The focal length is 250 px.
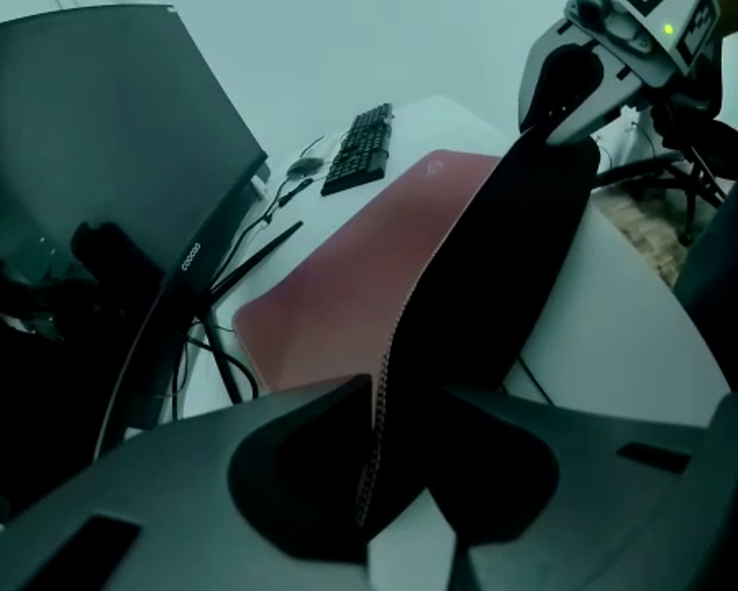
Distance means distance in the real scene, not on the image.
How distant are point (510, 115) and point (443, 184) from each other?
76.9 centimetres

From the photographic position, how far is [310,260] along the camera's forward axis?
1.147 feet

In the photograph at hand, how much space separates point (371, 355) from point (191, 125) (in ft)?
1.330

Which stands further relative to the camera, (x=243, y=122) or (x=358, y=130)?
(x=358, y=130)

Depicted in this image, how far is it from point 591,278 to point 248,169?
0.524m

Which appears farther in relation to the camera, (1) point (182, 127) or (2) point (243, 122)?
(2) point (243, 122)

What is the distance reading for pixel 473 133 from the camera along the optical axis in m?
0.399

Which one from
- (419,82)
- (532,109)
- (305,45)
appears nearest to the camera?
(532,109)

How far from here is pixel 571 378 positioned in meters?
0.149

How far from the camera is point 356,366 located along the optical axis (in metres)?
0.226

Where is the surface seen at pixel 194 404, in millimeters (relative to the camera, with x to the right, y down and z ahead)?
(-221, 145, 277)

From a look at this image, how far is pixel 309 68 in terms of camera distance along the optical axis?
0.560 m

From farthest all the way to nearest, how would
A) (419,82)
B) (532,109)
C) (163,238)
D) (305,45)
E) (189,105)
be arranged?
(419,82)
(305,45)
(189,105)
(163,238)
(532,109)

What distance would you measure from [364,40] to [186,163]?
0.668 metres

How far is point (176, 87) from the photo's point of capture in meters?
0.238

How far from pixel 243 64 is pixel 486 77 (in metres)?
0.813

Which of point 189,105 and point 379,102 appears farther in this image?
point 379,102

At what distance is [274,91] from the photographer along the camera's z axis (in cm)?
60.3

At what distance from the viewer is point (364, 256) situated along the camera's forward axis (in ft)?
1.009

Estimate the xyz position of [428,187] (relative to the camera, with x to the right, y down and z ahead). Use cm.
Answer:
(9.0, -16.1, 34.2)

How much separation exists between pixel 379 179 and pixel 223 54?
695 mm

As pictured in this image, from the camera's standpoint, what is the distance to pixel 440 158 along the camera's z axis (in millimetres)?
380

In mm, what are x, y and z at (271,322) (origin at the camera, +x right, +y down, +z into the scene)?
(-121, 36, 302)
